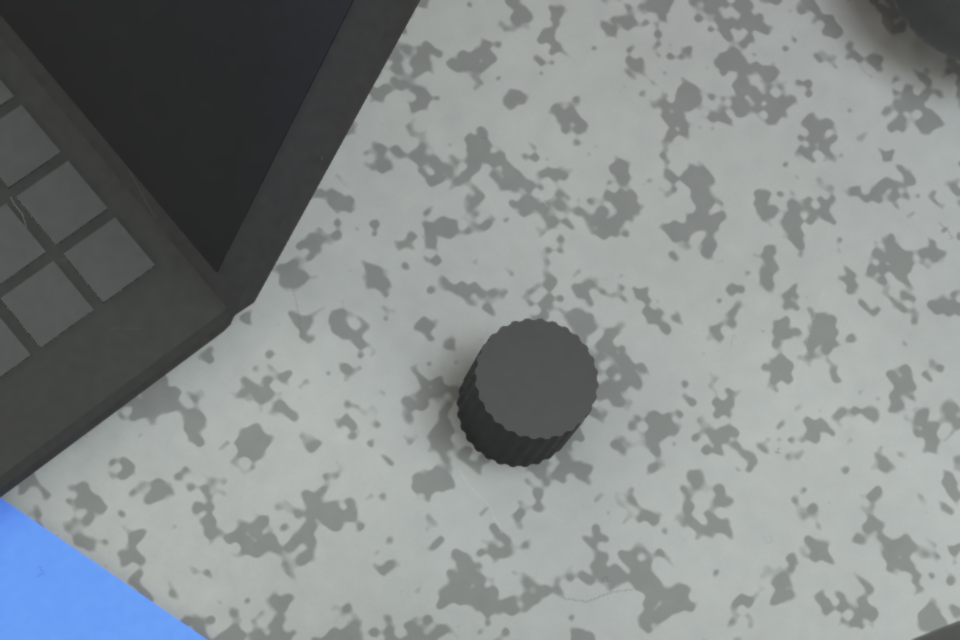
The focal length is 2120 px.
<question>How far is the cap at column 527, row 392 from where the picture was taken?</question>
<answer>The camera sees the cap at column 527, row 392 at a depth of 0.520 metres.</answer>
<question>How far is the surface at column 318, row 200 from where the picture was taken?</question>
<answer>The camera sees the surface at column 318, row 200 at a depth of 0.557 metres.</answer>
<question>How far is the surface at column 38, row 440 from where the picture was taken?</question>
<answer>The camera sees the surface at column 38, row 440 at a depth of 0.511 metres.</answer>
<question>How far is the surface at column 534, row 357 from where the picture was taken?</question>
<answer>The camera sees the surface at column 534, row 357 at a depth of 0.523 metres.</answer>
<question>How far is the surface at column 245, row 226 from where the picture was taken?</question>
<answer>The camera sees the surface at column 245, row 226 at a depth of 0.501 metres.</answer>
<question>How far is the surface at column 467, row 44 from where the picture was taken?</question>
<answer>The camera sees the surface at column 467, row 44 at a depth of 0.578 metres.</answer>
